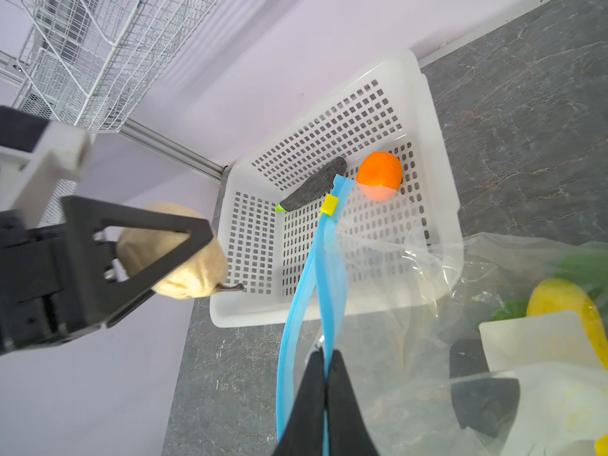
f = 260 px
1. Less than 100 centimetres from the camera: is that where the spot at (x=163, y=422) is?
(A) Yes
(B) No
A
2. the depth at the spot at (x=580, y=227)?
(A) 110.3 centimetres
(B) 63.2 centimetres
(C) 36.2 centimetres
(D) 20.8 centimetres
D
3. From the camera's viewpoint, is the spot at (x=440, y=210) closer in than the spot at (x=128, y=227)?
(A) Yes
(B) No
B
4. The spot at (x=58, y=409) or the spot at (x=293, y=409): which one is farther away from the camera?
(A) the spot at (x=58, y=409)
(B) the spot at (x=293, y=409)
A
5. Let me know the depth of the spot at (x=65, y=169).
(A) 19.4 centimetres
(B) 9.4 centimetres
A
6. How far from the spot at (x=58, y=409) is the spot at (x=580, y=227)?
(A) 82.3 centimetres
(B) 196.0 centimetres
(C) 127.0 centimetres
A
